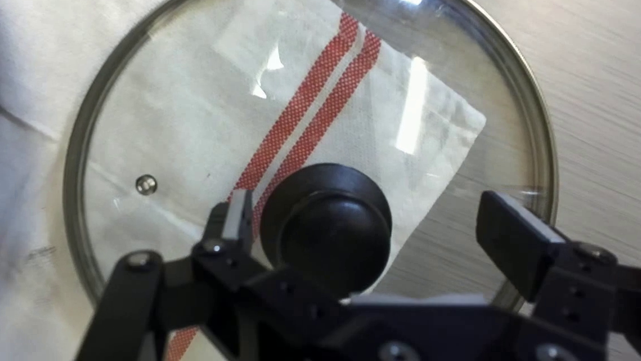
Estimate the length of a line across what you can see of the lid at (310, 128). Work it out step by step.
True size ≈ 23.9 cm
Opposite edges: (75, 125), (551, 133)
Apparent size = √((551 - 75)² + (133 - 125)²) = 476 px
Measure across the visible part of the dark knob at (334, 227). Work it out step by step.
True size ≈ 5.9 cm
Opposite edges: (269, 195), (388, 253)
Apparent size = √((388 - 269)² + (253 - 195)²) = 132 px
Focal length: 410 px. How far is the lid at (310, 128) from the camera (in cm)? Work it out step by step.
Distance = focal length · true size / apparent size = 410 · 23.9 / 476 = 20.6 cm
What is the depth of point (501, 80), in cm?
20.8
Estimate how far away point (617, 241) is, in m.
0.230
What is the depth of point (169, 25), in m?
0.197
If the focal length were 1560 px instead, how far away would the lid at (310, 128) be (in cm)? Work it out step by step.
Distance = focal length · true size / apparent size = 1560 · 23.9 / 476 = 78.3 cm
